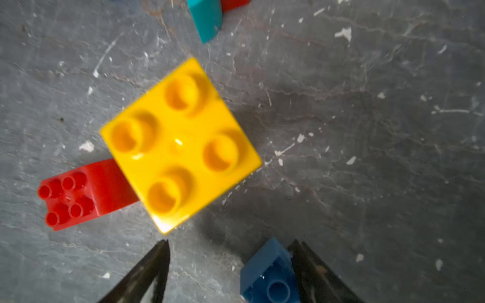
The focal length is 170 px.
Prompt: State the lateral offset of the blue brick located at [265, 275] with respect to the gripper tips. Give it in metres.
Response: Just about 0.017 metres right.

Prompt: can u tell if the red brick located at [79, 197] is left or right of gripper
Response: Going by the photo, left.

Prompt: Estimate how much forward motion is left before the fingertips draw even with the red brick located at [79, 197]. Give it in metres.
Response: Around 0.020 metres to go.

